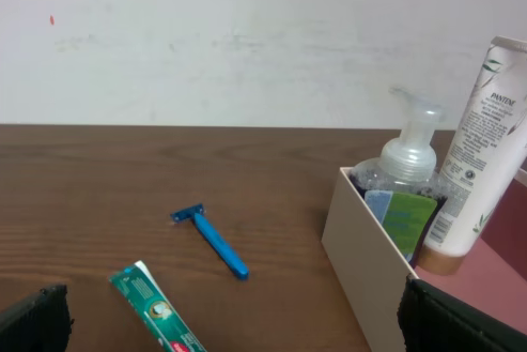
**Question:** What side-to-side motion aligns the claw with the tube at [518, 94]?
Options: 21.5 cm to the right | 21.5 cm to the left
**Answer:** 21.5 cm to the right

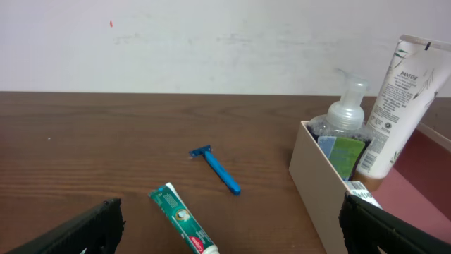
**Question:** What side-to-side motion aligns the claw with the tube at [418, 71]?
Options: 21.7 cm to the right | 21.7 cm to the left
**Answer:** 21.7 cm to the right

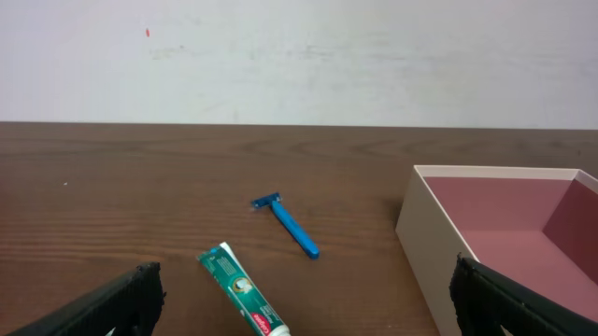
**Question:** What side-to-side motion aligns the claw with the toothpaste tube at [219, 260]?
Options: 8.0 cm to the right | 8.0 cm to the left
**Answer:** 8.0 cm to the left

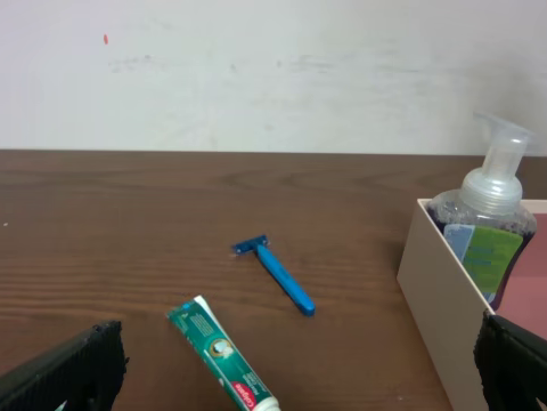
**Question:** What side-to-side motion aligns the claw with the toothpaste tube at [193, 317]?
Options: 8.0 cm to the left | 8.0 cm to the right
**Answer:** 8.0 cm to the left

